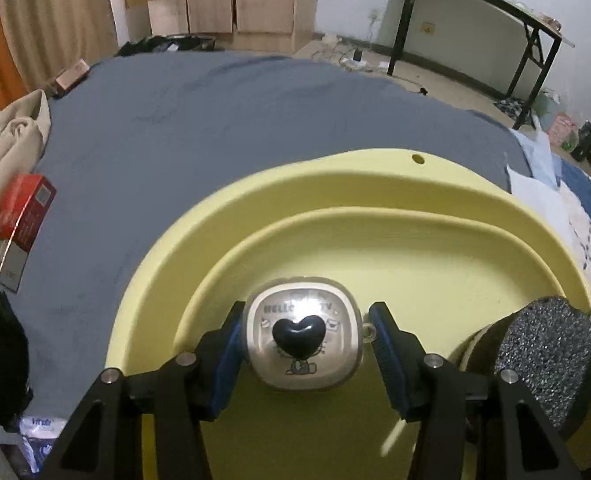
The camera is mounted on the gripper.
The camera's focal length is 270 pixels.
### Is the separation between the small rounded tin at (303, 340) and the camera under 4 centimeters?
no

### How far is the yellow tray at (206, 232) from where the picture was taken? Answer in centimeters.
9.7 centimeters

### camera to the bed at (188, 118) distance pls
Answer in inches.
6.8 inches

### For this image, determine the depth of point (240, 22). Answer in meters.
1.112 meters

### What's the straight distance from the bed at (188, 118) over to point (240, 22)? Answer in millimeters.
1477 millimeters

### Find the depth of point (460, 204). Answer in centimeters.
10.7 centimeters

